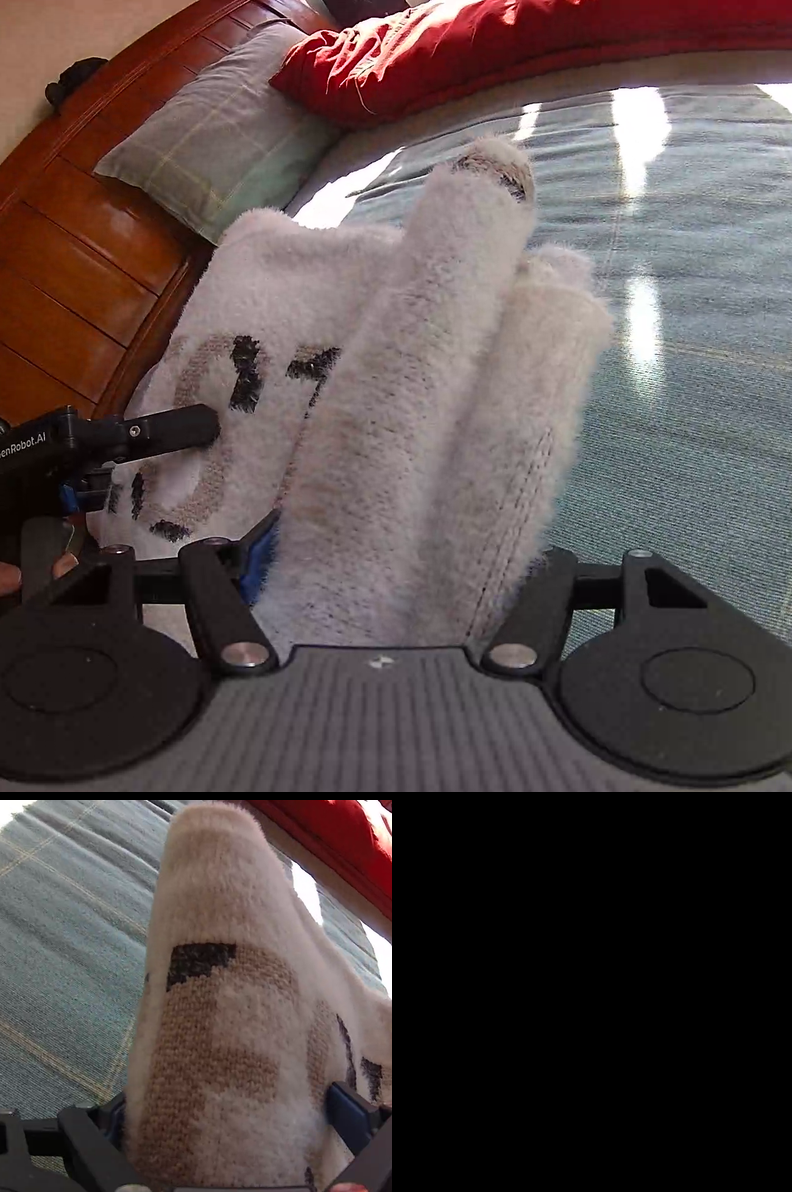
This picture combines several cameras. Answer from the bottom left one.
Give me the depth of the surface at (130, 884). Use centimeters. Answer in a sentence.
In this image, the depth of the surface at (130, 884) is roughly 35.0 centimeters.

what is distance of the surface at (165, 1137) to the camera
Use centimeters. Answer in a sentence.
Measured from the camera, the surface at (165, 1137) is 9.5 centimeters away.

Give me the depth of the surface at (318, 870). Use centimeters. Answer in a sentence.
The camera is separated from the surface at (318, 870) by 65.6 centimeters.

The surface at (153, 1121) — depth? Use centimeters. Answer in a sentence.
The camera is separated from the surface at (153, 1121) by 9.8 centimeters.

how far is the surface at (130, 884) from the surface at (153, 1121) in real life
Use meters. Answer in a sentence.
The distance separating the surface at (153, 1121) and the surface at (130, 884) is roughly 0.296 meters.

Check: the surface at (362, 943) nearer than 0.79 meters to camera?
Yes

